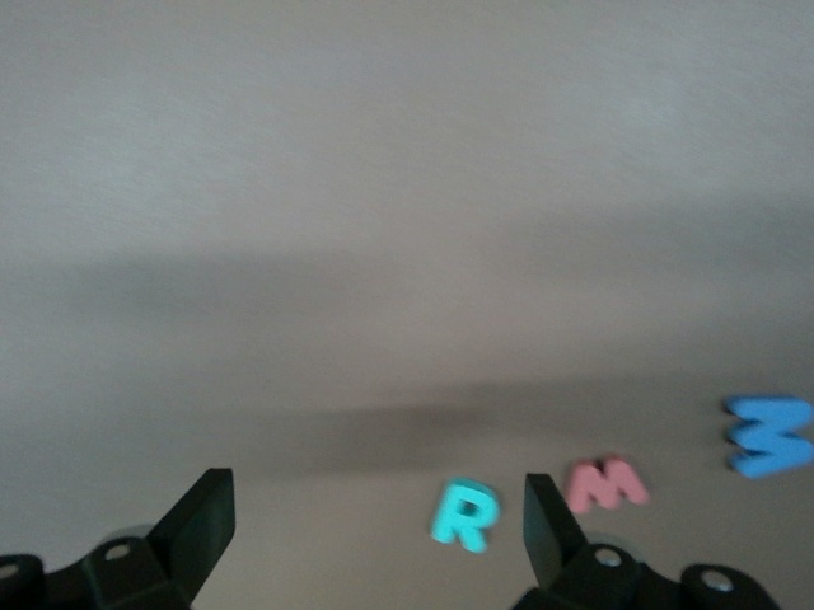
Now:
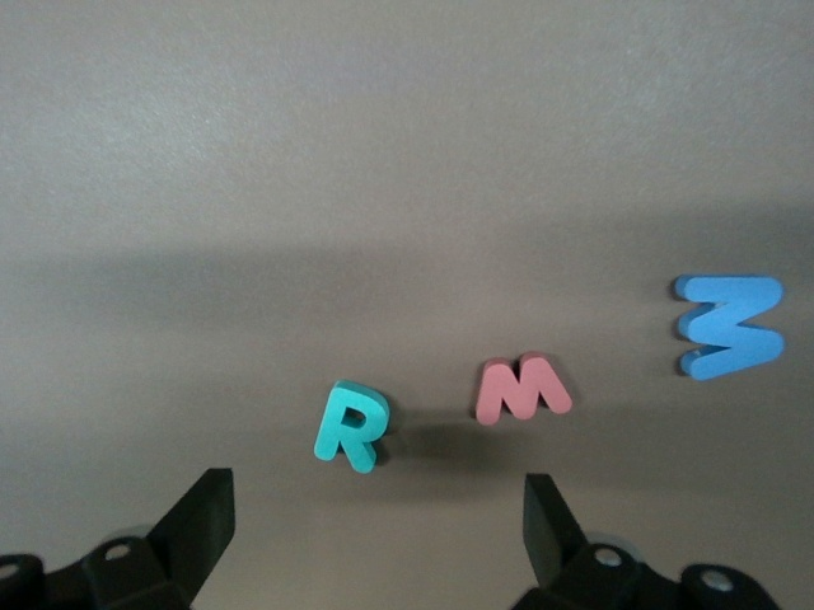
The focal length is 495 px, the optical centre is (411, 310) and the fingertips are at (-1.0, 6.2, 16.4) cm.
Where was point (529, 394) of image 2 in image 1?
[612, 489]
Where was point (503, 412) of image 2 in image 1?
[588, 500]
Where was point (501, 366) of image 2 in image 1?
[589, 467]
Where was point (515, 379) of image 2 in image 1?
[601, 477]
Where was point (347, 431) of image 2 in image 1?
[462, 518]
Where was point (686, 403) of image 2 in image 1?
[737, 493]
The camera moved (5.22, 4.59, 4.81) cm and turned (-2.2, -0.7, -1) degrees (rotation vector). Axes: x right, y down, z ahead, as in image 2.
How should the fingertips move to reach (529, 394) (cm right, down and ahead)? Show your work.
Match in image 1: (612, 489)
Lens distortion: small
With the camera's turn undone = (612, 489) rotated by (2.2, 0.7, 1) degrees = (613, 472)
Disparity in x = 613 - 529 = 84 px
Pixels from centre = 613 - 411 = 202 px
Depth = (focal length × move right - pixels from centre × move ahead) / disparity = (495 × 5.22 - 202 × 4.81) / 84 = (2583.9 - 971.62) / 84 = 1612.28 / 84 = 19.2 cm
Right of the camera = (x - centre x) × depth / focal length = (529 - 411) × 19.2 / 495 = 4.6 cm
Down from the camera = (y - centre y) × depth / focal length = (394 - 310) × 19.2 / 495 = 3.3 cm
Offset = (right, down, depth) - fingertips = (4.6, 3.3, 19.2) - (-1.0, 6.2, 16.4) = (5.6, -2.9, 2.8) cm
Is that point where the fingertips would close? no
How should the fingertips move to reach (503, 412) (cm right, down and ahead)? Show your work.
Match in image 1: (588, 500)
Lens distortion: small
With the camera's turn undone = (588, 500) rotated by (2.2, 0.7, 1) degrees = (589, 482)
Disparity in x = 589 - 503 = 86 px
Pixels from centre = 589 - 411 = 178 px
Depth = (focal length × move right - pixels from centre × move ahead) / disparity = (495 × 5.22 - 178 × 4.81) / 86 = (2583.9 - 856.18) / 86 = 1727.72 / 86 = 20.1 cm
Right of the camera = (x - centre x) × depth / focal length = (503 - 411) × 20.1 / 495 = 3.7 cm
Down from the camera = (y - centre y) × depth / focal length = (412 - 310) × 20.1 / 495 = 4.1 cm
Offset = (right, down, depth) - fingertips = (3.7, 4.1, 20.1) - (-1.0, 6.2, 16.4) = (4.7, -2.1, 3.7) cm
Is that point where the fingertips would close? no
